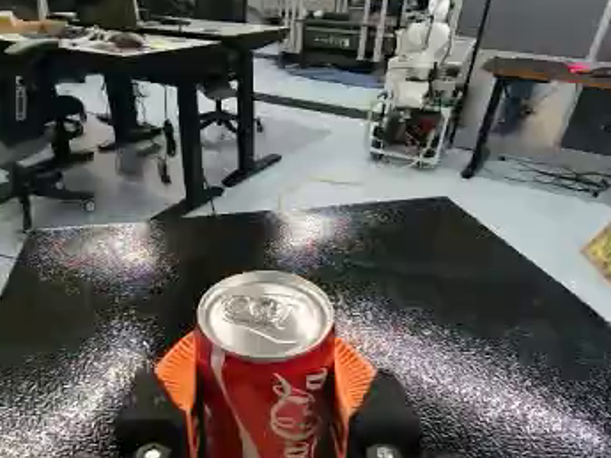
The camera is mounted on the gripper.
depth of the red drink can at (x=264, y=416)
around 152 mm
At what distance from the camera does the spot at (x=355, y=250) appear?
around 412 mm
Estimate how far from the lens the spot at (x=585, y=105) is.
around 2958 mm
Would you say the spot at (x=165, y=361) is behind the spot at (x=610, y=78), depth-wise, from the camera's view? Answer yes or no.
no
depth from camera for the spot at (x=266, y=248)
around 403 mm
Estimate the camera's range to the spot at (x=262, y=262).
around 381 mm
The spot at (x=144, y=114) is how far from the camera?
around 3685 mm
